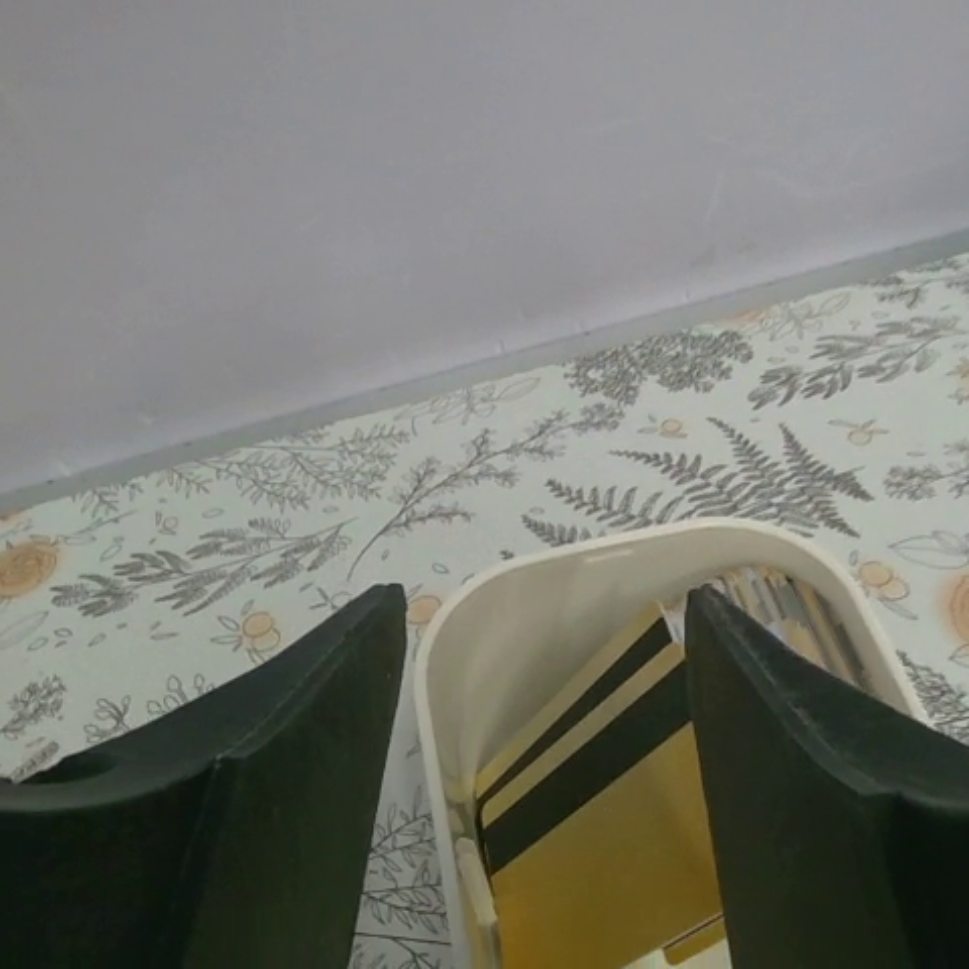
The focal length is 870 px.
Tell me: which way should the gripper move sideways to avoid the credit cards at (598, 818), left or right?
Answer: left
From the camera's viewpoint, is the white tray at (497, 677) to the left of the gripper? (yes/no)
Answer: yes
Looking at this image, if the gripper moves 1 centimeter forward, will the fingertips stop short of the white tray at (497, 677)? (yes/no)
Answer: yes
